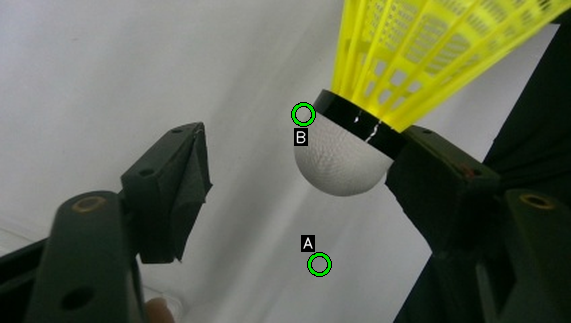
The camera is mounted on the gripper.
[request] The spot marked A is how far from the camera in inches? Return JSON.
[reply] {"answer_in": 6.4}
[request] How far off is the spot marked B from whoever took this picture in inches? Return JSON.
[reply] {"answer_in": 6.0}
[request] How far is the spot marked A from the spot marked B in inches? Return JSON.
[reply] {"answer_in": 3.3}
